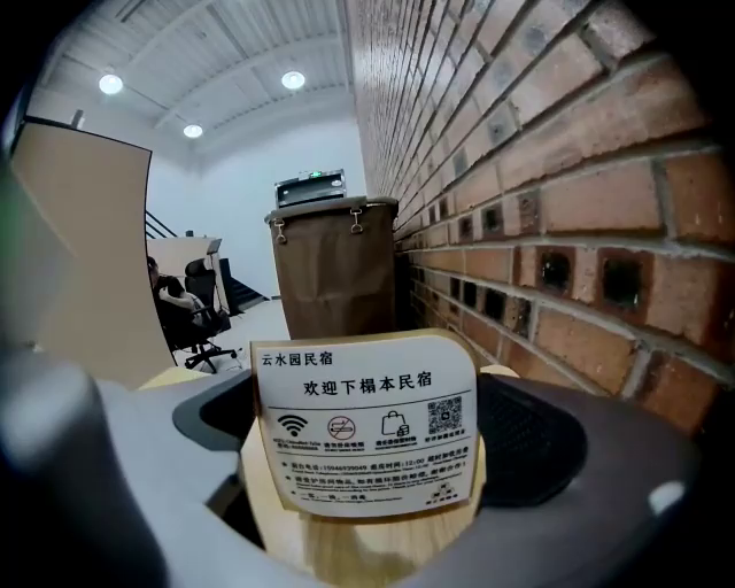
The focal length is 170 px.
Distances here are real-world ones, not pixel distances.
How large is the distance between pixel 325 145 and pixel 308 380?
5.255 m

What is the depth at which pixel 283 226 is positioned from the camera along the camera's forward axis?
0.457 metres

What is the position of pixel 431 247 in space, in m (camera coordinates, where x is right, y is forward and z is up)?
(0.185, 0.474, 0.126)

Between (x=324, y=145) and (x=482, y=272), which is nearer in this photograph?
(x=482, y=272)

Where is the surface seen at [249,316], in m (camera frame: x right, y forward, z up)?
(-2.369, 3.123, -0.511)

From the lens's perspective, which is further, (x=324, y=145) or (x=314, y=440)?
(x=324, y=145)

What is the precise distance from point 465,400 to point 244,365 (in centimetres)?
199.6

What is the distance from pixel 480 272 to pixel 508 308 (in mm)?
80

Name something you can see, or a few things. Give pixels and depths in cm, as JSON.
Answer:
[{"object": "card stand", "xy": [363, 427], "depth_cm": 6.8}]

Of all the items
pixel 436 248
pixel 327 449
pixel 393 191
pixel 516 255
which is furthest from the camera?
pixel 393 191

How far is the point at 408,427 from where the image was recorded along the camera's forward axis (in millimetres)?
67

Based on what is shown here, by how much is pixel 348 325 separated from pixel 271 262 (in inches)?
177.29

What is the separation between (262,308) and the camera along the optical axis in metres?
3.681

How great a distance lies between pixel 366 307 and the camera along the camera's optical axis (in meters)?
0.490

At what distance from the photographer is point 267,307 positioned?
3756 mm

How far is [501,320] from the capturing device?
0.213 m

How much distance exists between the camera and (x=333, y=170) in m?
3.759

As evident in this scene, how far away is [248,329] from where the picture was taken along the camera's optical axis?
96.74 inches
